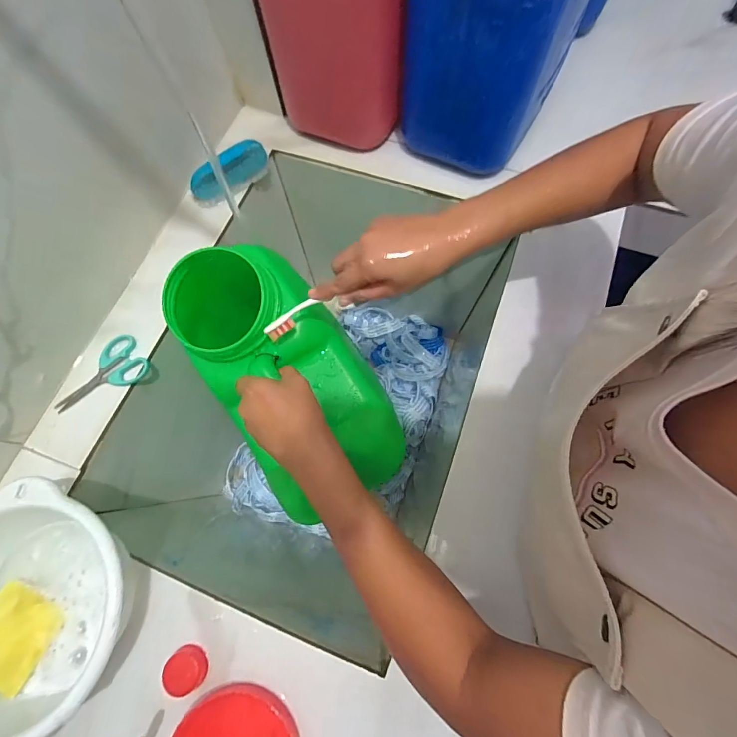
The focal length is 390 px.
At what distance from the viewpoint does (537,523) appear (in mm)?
327

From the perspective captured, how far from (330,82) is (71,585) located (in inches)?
25.34

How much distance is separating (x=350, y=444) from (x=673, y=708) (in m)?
0.289

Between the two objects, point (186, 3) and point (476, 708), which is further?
point (186, 3)

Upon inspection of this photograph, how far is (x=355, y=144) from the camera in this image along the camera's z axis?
586 mm

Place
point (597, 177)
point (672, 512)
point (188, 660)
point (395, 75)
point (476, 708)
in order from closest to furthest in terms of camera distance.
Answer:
point (672, 512), point (476, 708), point (597, 177), point (188, 660), point (395, 75)

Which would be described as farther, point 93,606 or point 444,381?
point 444,381

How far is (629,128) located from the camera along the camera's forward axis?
35.6cm

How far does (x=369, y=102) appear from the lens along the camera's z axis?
1.631 ft

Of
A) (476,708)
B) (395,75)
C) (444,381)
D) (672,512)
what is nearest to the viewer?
(672,512)

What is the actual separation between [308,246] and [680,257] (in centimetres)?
69.1

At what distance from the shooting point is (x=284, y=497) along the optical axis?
0.456 meters

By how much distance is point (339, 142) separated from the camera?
0.589 m

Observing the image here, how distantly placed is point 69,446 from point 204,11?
0.584m

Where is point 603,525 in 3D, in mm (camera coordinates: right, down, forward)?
(144, 96, 240)

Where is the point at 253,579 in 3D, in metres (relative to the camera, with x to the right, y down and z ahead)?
(-0.201, 0.369, 0.683)

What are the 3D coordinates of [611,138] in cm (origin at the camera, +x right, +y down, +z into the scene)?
(22.5, -21.3, 36.1)

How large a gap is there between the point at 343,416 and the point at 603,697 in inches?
11.33

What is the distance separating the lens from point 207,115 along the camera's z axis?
576 mm

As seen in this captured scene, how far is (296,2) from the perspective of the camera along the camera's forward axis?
401mm

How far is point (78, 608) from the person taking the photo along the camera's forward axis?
40.5cm

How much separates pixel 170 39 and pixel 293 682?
33.51 inches
